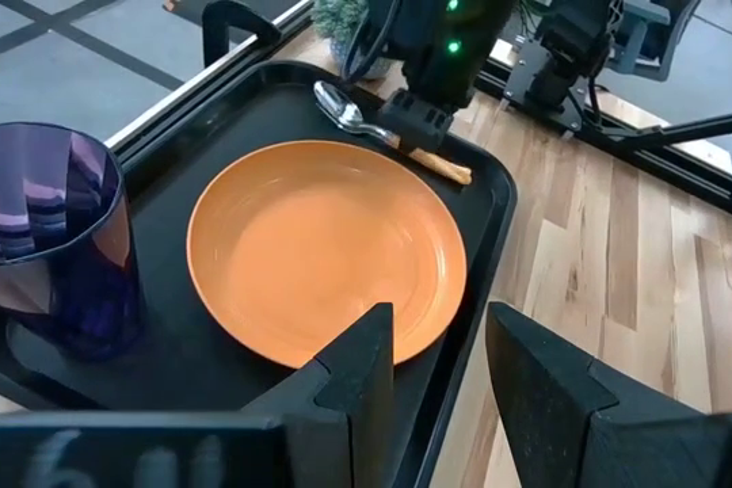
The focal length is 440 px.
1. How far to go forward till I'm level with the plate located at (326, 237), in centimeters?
about 31.2 cm
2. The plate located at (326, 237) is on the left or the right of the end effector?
left
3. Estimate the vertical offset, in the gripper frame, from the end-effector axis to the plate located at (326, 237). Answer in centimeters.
down: 8.2 cm
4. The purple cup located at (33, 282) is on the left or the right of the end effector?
left
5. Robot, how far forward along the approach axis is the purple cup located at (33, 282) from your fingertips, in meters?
about 0.096 m
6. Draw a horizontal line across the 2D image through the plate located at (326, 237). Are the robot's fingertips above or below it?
below
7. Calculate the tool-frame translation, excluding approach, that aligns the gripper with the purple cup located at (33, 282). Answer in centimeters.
left: 19.2 cm and down: 3.3 cm
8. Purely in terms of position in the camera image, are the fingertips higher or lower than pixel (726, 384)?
higher
